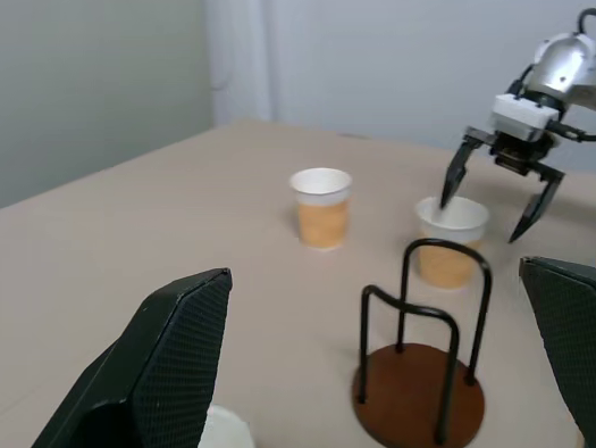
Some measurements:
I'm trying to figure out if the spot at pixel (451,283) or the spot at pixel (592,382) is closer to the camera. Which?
It looks like the spot at pixel (592,382) is nearer.

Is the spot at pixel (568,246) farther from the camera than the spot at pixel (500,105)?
Yes

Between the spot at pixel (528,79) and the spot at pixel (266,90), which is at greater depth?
The spot at pixel (266,90) sits farther back.

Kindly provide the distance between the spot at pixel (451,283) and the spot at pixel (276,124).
roughly 63.2 cm

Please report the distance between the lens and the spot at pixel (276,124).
It's roughly 97.6 cm from the lens.

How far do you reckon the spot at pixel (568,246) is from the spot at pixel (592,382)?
The distance is about 49.2 cm.

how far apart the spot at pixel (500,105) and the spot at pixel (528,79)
My estimate is 5.4 cm.

